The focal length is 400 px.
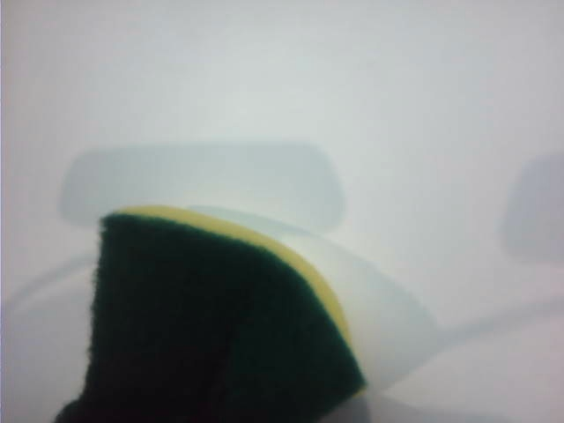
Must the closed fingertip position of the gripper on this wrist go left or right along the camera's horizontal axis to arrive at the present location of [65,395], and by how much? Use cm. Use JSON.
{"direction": "left", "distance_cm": 5.9}

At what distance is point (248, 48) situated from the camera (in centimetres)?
11.7

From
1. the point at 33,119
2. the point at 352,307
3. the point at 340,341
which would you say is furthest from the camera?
the point at 33,119

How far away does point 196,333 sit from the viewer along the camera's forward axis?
0.08m

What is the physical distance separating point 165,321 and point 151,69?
3.27 inches

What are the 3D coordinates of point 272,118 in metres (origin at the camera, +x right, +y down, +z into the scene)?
(-0.004, -0.026, 0.112)

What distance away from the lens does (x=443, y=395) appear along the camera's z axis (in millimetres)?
93

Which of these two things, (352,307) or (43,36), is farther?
(43,36)

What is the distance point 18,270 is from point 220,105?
8.8 cm

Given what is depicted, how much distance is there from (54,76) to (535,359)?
0.16 metres

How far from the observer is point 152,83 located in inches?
4.93

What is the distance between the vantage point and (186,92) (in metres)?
0.12

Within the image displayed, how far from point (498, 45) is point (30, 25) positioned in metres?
0.15

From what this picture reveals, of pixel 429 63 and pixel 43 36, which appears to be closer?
pixel 429 63

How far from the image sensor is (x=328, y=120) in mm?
108

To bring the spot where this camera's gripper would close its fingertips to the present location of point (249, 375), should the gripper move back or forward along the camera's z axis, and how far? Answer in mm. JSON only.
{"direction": "back", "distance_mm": 21}

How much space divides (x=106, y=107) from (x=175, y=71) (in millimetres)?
27

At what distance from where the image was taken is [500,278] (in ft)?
0.30

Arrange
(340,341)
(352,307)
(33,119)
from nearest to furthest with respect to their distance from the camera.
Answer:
(340,341), (352,307), (33,119)

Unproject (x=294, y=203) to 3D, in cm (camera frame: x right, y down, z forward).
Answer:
(0.2, -0.2, 10.8)

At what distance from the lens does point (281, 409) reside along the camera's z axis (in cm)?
7.4

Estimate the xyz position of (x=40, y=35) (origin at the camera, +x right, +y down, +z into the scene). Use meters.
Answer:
(-0.087, -0.061, 0.141)

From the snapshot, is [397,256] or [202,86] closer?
[397,256]

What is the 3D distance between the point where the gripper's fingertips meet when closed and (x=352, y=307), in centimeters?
2.9

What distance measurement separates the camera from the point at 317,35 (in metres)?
0.11

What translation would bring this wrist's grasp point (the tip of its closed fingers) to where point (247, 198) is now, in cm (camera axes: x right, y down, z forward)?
(-0.2, -4.0, 1.6)
